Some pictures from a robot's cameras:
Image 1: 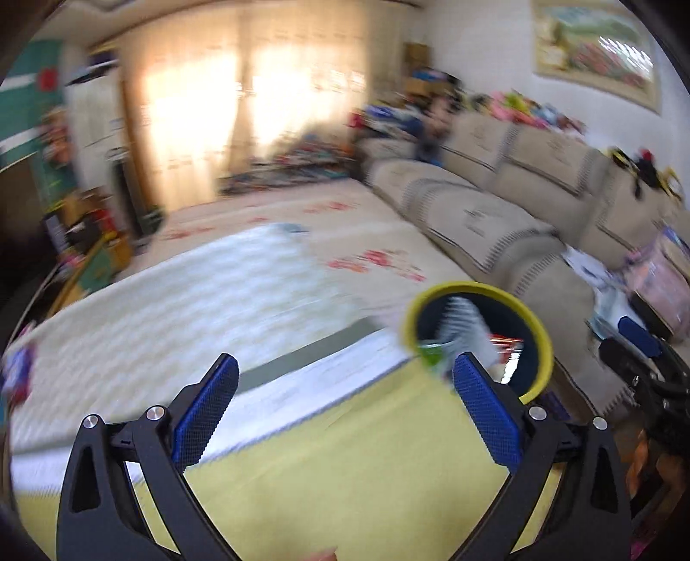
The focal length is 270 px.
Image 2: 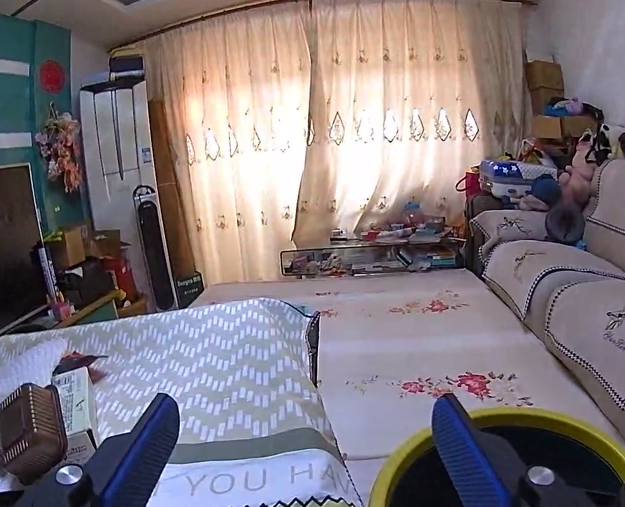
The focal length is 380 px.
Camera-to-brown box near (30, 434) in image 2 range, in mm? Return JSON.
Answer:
{"value_mm": 183}
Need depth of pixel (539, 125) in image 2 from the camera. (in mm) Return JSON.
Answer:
{"value_mm": 2183}
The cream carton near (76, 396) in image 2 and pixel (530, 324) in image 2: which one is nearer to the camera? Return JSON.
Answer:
{"value": "cream carton near (76, 396) in image 2"}
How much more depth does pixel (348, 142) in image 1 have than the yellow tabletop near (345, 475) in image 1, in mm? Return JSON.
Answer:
{"value_mm": 2357}
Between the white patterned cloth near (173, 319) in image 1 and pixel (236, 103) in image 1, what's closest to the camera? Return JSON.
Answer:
{"value": "white patterned cloth near (173, 319) in image 1"}
